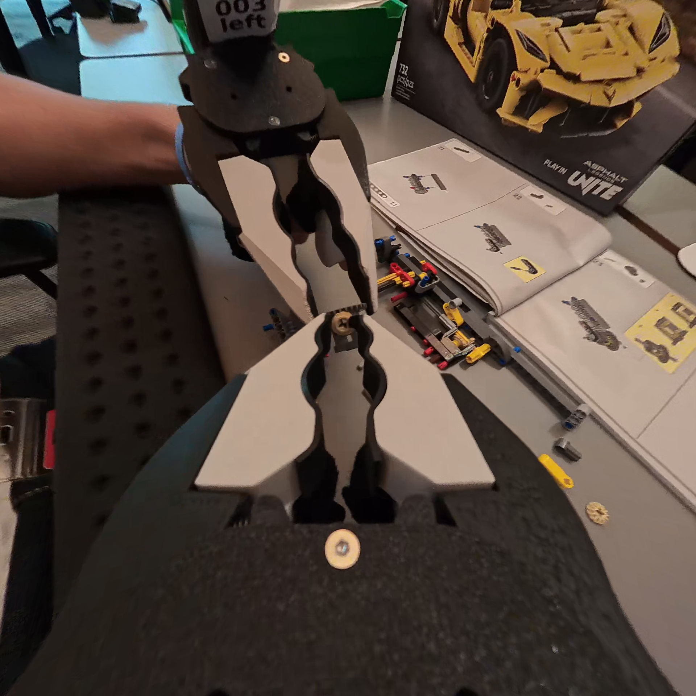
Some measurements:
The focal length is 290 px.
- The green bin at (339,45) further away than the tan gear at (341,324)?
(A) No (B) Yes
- B
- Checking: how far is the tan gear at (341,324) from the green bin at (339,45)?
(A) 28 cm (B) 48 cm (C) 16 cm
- B
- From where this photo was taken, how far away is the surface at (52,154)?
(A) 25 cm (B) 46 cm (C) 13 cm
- A
